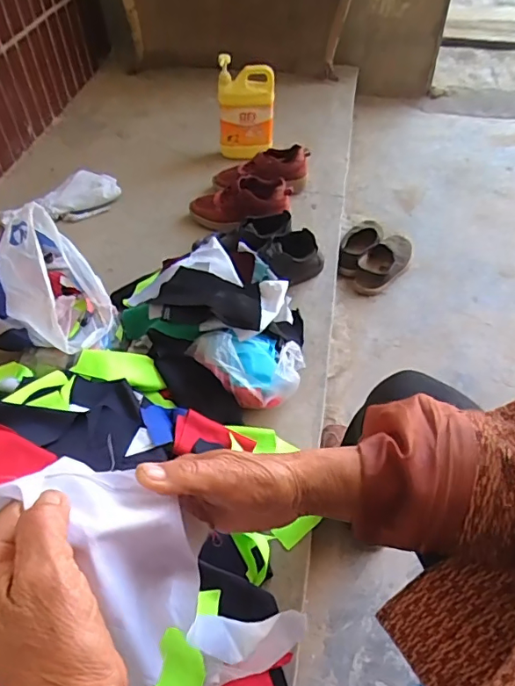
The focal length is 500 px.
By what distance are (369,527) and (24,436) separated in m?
0.456

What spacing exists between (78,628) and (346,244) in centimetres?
116.0

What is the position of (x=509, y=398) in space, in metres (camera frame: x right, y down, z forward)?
(0.516, 0.119, 1.051)

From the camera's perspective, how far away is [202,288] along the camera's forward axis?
3.041ft

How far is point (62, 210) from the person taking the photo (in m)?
1.210

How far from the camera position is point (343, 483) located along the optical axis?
1.091 ft

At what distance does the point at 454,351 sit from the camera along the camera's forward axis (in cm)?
110.2

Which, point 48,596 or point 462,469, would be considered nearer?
point 48,596

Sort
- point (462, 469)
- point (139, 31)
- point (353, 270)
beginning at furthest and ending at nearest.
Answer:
point (139, 31) → point (353, 270) → point (462, 469)

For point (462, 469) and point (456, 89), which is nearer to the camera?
point (462, 469)

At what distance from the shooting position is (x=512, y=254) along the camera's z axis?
51.23 inches

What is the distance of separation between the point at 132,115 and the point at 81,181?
0.399m

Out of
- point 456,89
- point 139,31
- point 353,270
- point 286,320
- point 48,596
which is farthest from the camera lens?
point 456,89

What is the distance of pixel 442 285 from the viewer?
1.241 m

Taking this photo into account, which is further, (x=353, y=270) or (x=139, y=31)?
(x=139, y=31)

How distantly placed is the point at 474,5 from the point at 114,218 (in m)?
2.070

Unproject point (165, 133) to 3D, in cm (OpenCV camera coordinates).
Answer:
(-26.2, -58.3, 145.4)

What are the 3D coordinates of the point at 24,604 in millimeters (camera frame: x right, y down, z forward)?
(-96, 107, 193)

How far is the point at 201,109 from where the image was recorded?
1531 mm

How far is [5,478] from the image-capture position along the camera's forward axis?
54.8 centimetres

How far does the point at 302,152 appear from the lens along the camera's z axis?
125.1 centimetres

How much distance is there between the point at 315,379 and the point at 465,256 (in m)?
0.623

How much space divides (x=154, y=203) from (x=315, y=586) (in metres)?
0.952
